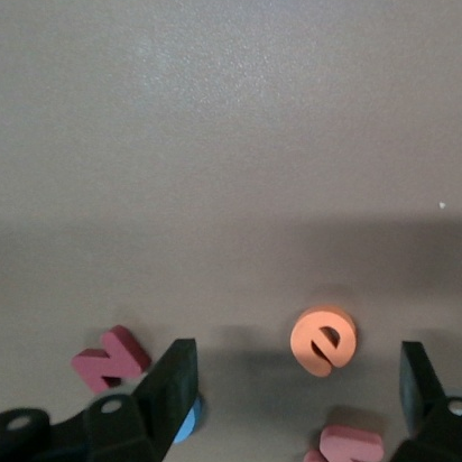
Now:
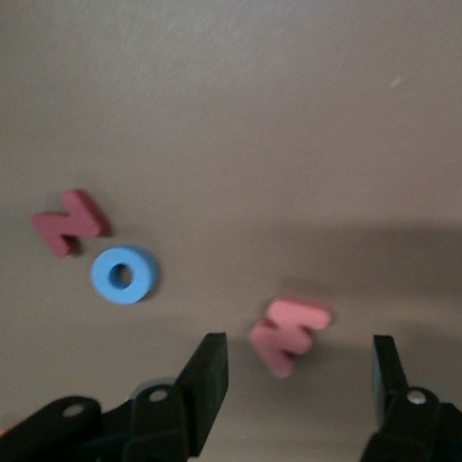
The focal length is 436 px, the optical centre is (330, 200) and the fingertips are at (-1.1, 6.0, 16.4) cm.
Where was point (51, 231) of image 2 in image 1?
[91, 373]
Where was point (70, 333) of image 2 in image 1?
out of view
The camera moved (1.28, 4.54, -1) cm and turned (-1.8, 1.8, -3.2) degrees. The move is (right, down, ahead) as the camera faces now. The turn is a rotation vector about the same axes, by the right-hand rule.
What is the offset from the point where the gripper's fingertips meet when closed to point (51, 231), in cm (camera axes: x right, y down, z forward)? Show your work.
Match in image 1: (91, 373)
Lens distortion: small
Without the rotation = (91, 373) rotated by (1.8, -1.8, 3.2) degrees = (67, 346)
Shift in y = 346 − 231 = 115 px
Pixels from centre = 346 − 200 = 146 px
Depth = (focal length × move down − pixels from centre × move ahead) ÷ shift = (436 × 4.54 − 146 × (-1)) ÷ 115 = (1979.44 − (-146)) ÷ 115 = 2125.44 ÷ 115 = 18.5 cm
Right of the camera ≈ -12.0 cm
Down from the camera ≈ 1.3 cm
From the fingertips = (right, down, depth) − fingertips = (-12.0, 1.3, 18.5) − (-1.1, 6.0, 16.4) = (-10.9, -4.7, 2.1) cm
Is that point where the fingertips would close? no
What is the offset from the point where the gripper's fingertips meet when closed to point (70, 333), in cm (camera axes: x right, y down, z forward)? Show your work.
Match in image 1: out of view, so can't triangulate
Depth by eye ≈ 19.6 cm
Right of the camera ≈ -11.9 cm
Down from the camera ≈ 6.1 cm
From the fingertips = (right, down, depth) − fingertips = (-11.9, 6.1, 19.6) − (-1.1, 6.0, 16.4) = (-10.8, 0.1, 3.2) cm
Is that point where the fingertips would close? no
